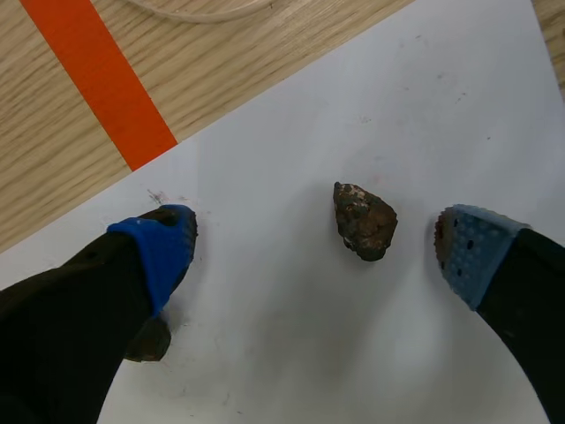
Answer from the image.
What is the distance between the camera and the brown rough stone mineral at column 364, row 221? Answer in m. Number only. 0.104
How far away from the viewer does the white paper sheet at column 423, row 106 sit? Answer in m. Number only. 0.113
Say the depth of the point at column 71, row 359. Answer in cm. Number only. 6.9
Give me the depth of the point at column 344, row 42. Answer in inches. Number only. 4.3
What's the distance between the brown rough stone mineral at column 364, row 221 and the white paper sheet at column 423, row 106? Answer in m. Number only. 0.044
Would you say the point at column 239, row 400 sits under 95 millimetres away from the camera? No.
